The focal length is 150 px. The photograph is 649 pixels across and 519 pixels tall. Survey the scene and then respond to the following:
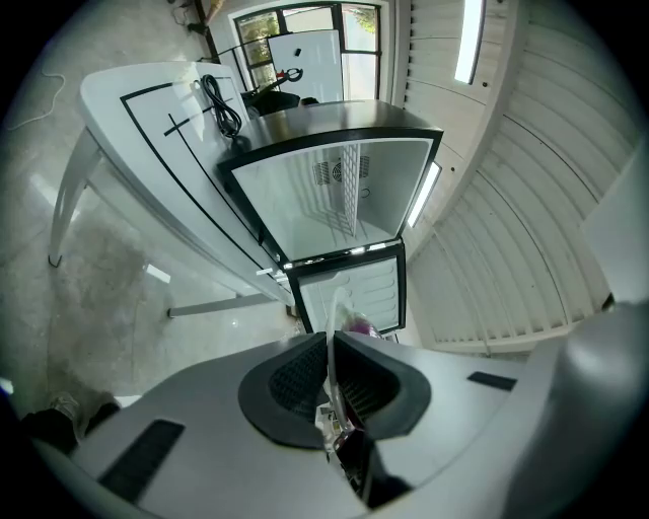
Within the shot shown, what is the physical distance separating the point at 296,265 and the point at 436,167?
208.3 centimetres

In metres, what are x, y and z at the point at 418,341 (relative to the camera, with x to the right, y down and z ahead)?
(2.185, 1.955, 3.039)

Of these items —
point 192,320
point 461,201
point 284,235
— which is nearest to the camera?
point 284,235

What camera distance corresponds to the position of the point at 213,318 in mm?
1002

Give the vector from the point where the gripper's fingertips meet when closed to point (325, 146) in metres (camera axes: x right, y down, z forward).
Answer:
(-0.009, -0.257, 0.132)

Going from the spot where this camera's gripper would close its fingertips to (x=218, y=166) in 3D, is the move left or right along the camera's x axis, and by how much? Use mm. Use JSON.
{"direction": "left", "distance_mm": 208}

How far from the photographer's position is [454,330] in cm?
214.6

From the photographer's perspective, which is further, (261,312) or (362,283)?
(261,312)

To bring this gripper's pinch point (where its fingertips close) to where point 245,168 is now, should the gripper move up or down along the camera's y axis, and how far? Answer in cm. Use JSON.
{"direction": "up", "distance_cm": 22.4}

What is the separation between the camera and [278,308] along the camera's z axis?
237.7 cm

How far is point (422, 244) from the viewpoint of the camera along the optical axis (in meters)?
2.699

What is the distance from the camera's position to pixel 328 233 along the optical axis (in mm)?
599

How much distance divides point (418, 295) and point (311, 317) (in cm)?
358.0

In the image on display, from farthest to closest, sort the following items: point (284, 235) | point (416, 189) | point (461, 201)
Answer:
point (461, 201), point (284, 235), point (416, 189)

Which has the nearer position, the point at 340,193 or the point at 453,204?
the point at 340,193

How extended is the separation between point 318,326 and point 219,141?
68.6 centimetres

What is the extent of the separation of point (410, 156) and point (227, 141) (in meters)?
0.462

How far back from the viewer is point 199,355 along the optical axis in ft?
2.475

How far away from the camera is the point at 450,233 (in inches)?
78.64

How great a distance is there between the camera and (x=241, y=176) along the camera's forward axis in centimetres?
26.6

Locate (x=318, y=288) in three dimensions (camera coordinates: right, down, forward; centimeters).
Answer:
(-2.4, 11.0, 55.5)

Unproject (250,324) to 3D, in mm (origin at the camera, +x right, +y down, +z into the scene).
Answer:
(-817, 731, 1509)

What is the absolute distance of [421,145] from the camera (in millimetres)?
267

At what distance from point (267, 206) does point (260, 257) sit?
15.0 cm

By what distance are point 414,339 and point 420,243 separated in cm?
224.1

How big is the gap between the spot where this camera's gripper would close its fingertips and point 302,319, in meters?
0.525

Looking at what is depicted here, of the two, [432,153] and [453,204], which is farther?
[453,204]
